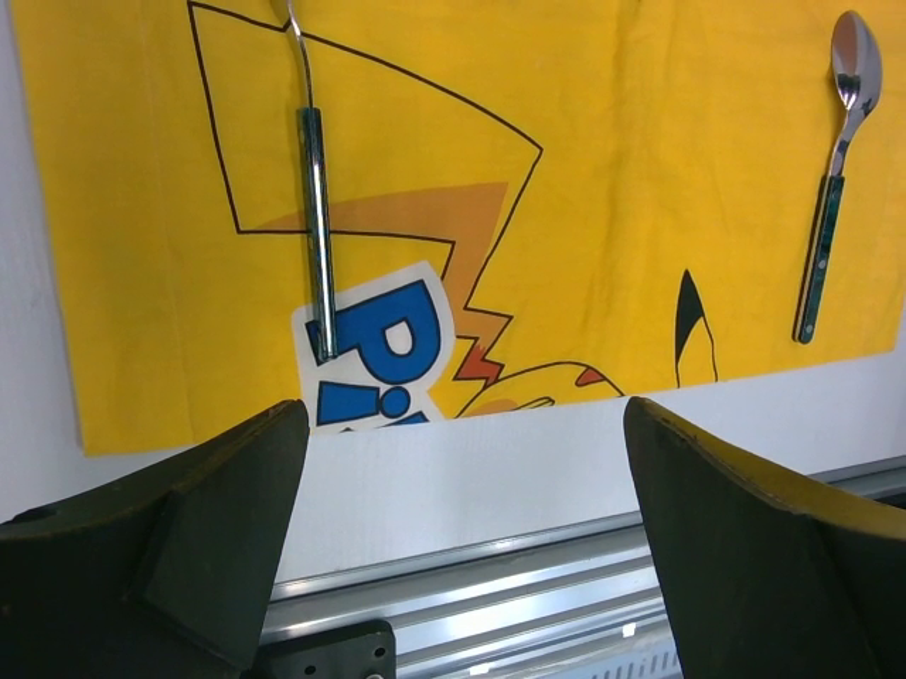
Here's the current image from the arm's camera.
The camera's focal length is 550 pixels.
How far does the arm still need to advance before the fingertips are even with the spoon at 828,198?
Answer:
23.2 centimetres
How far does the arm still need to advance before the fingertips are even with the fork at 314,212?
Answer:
12.5 centimetres
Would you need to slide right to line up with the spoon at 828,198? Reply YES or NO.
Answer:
YES
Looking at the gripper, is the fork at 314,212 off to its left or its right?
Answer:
Left
